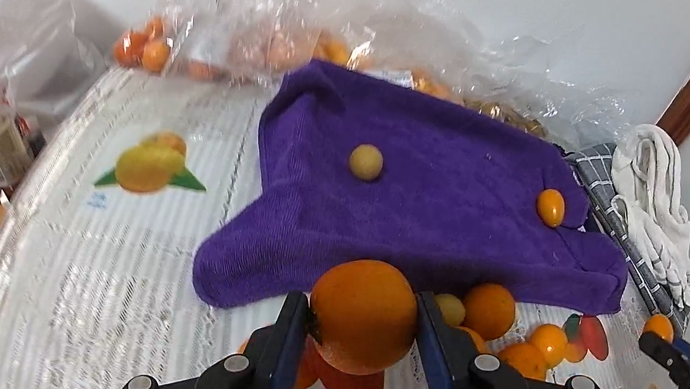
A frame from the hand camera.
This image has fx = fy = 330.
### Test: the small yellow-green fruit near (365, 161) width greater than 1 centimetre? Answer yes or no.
yes

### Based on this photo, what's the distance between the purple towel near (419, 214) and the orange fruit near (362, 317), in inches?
6.6 inches

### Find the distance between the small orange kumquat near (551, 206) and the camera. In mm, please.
303 millimetres

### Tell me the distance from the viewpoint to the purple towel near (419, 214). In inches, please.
10.2 inches

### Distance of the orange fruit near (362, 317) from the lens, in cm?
9.9 centimetres

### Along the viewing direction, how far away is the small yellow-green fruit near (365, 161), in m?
0.246 metres

